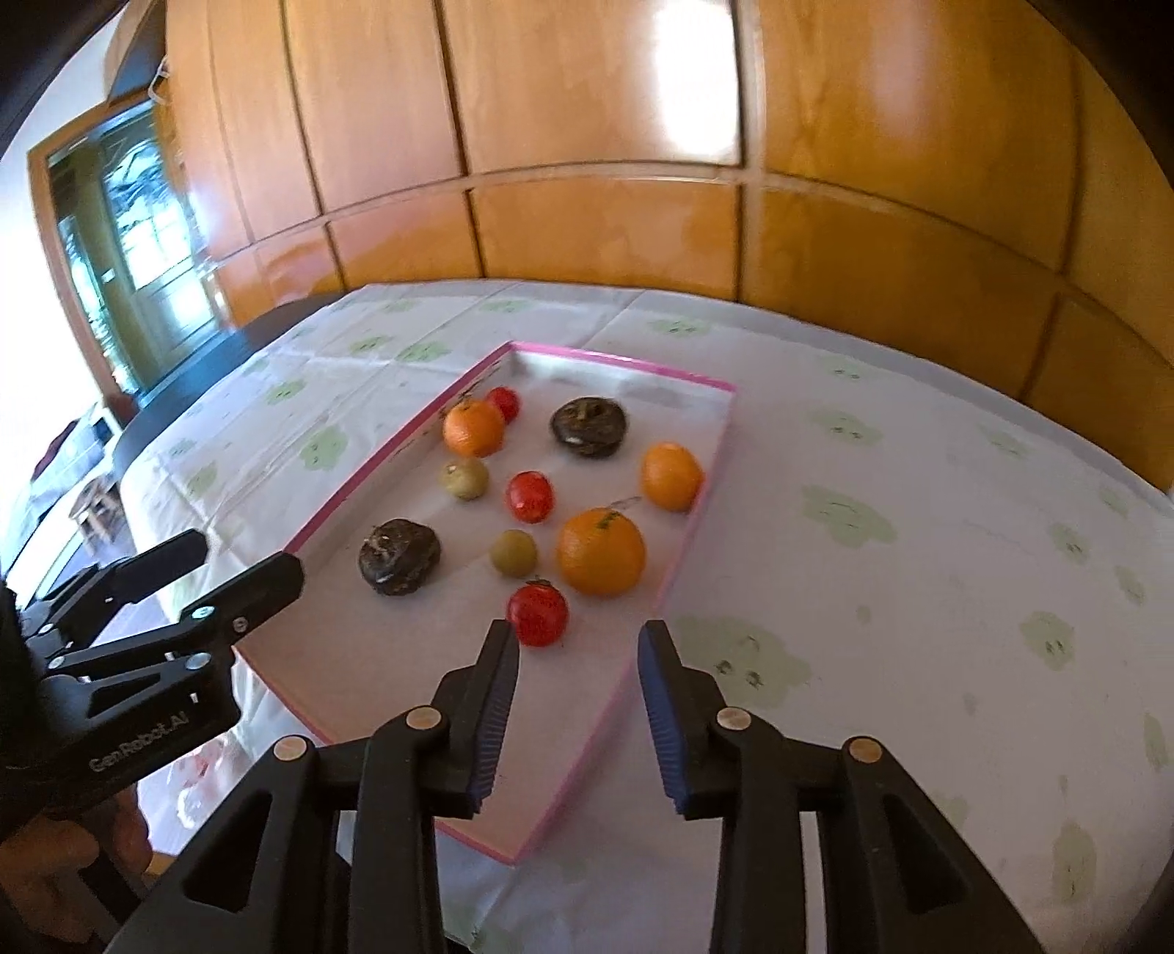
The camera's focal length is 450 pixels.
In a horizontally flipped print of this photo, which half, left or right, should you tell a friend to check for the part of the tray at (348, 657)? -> right
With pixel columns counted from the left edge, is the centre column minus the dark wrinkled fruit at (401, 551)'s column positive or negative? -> positive
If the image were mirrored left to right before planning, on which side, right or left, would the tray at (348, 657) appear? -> right
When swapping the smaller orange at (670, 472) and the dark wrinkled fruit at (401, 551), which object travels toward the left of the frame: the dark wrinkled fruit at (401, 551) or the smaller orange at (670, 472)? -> the smaller orange
